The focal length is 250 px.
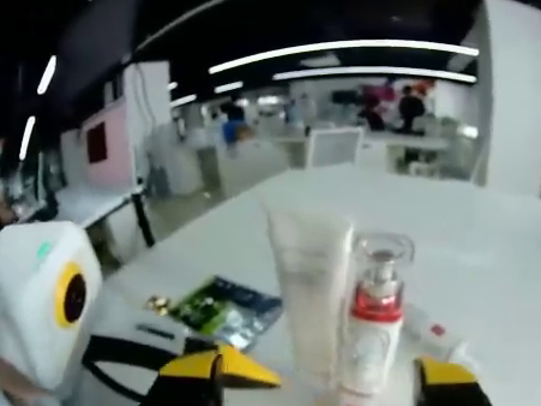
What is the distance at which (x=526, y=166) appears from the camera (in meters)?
1.623

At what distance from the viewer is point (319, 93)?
11.314 ft

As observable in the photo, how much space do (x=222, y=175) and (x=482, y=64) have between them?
3.331 metres

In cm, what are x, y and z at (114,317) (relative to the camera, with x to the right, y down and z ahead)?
(-28.0, 17.8, 34.9)

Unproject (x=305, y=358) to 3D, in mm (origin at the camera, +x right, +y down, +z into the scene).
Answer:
(26, 135, 192)

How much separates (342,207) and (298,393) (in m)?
0.515

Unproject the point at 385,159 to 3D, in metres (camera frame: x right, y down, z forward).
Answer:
(1.022, -0.425, 2.131)

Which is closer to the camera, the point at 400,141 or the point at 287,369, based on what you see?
the point at 287,369

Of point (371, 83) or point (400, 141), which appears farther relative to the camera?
point (371, 83)

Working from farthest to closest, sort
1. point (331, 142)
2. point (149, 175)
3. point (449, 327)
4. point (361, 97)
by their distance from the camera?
point (149, 175) → point (361, 97) → point (331, 142) → point (449, 327)

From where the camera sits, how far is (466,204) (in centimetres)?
59.3

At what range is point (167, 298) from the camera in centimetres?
38.5

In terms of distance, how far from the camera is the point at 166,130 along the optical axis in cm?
353.8

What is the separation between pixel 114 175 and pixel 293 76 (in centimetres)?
348.8

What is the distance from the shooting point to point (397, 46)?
113.54 inches

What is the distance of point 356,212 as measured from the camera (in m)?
0.617

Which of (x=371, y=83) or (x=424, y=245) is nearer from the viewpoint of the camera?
(x=424, y=245)

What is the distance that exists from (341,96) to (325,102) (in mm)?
241

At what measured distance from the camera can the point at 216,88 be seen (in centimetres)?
395.9

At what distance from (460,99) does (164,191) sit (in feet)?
14.553

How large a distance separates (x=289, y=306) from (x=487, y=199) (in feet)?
2.690

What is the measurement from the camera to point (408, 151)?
7.395ft

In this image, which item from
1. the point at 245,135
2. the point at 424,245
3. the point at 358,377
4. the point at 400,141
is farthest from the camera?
the point at 245,135
